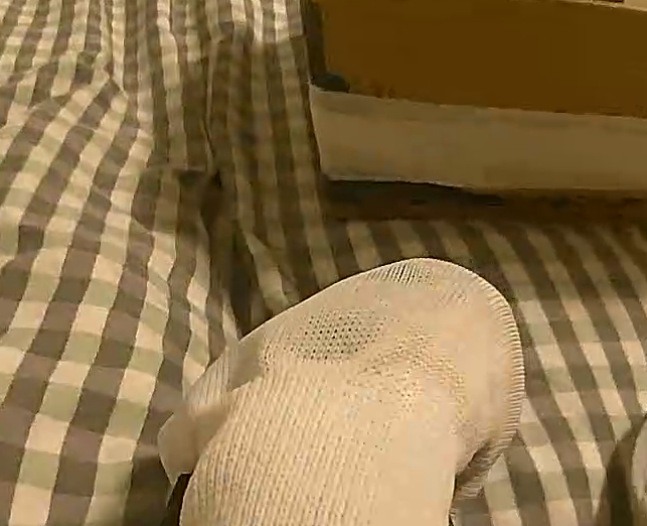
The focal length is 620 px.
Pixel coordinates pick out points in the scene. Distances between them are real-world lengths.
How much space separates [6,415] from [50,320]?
33 mm

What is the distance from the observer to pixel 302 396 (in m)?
0.091

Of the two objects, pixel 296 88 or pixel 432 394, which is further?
pixel 296 88

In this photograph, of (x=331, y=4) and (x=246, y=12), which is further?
(x=246, y=12)

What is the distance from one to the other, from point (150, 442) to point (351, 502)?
0.274 ft

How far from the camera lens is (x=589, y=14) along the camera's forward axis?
0.601 feet

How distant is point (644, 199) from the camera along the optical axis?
0.244 meters

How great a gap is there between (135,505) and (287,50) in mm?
264

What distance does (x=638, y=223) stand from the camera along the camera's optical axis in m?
0.253

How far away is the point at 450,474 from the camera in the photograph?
89 mm

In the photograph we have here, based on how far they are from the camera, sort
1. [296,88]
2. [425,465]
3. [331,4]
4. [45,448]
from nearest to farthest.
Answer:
[425,465] → [45,448] → [331,4] → [296,88]

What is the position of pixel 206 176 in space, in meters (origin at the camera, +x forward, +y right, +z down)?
(0.262, -0.050, -0.037)

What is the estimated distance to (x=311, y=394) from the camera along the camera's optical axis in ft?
0.301

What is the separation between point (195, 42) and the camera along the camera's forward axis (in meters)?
0.339

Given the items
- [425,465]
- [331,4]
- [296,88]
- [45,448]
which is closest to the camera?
[425,465]

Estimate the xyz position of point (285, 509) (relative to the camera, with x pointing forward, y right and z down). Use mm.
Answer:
(75, -5, 32)

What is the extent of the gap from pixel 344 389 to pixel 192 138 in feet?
0.686

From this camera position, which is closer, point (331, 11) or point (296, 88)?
point (331, 11)

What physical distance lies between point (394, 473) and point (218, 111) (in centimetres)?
24.5

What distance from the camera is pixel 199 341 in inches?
7.26

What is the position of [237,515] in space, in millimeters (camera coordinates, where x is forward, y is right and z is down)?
(77, -11, 33)

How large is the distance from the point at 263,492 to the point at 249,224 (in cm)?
17.6

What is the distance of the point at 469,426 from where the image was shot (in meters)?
0.100
